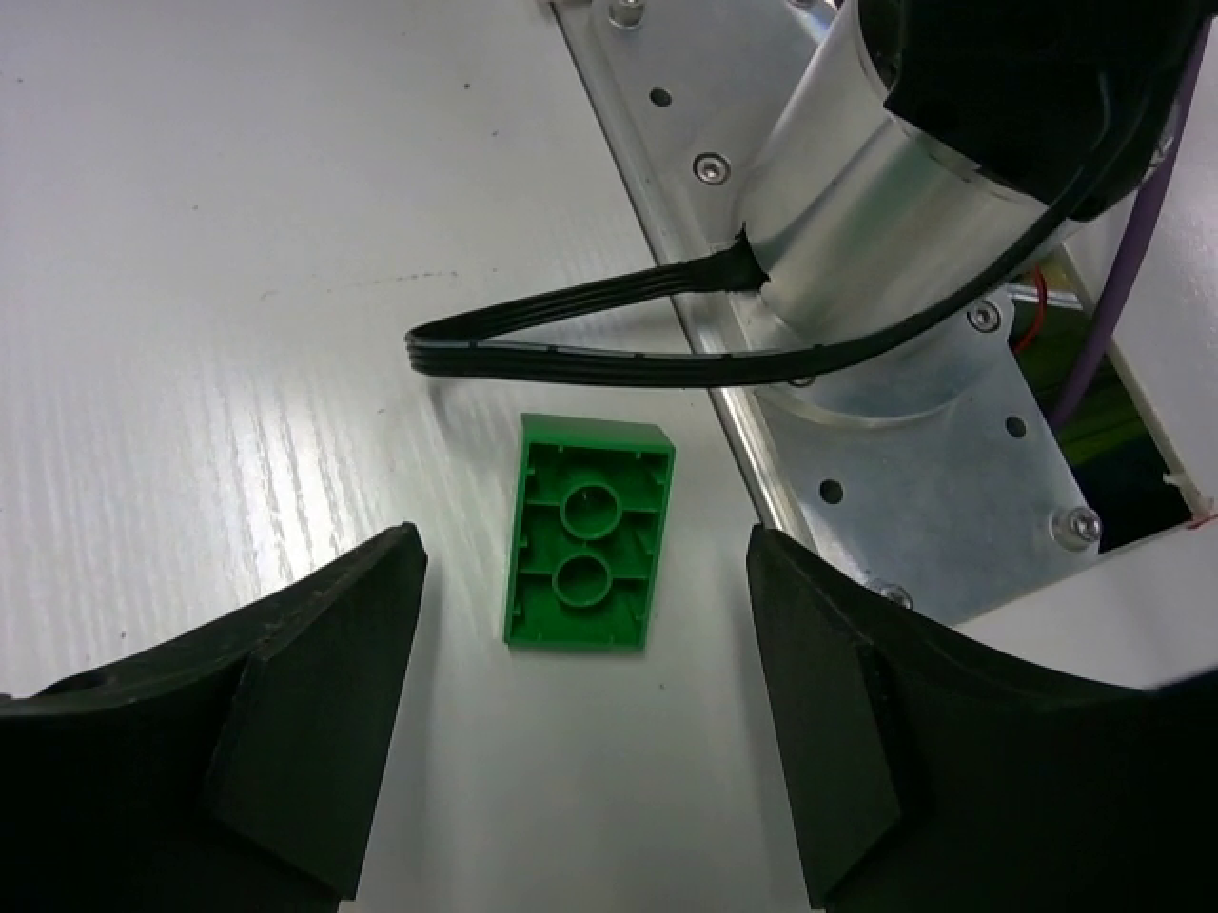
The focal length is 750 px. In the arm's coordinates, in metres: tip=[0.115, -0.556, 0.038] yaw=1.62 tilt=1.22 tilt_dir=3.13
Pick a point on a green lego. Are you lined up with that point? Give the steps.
Green lego: pixel (587, 535)
Spot straight below the gripper: (576, 562)
Gap right in the image ~ 0.001 m
Gap up in the image ~ 0.005 m
Image right, in the arm's axes = (cos(yaw), sin(yaw)) = (cos(1.62), sin(1.62)) = (-0.049, 0.999)
Image up, in the arm's axes = (-sin(yaw), cos(yaw)) = (-0.999, -0.049)
Move = gap right * image right + gap up * image up = 0.001 * (-0.049, 0.999) + 0.005 * (-0.999, -0.049) = (-0.005, 0.001) m
Target = tip + move = (0.115, -0.556) + (-0.005, 0.001) = (0.110, -0.555) m
Distance to move = sqrt((-0.005)**2 + 0.001**2) = 0.005 m
Lined up (within 0.02 m)? 0.005 < 0.02, so yes
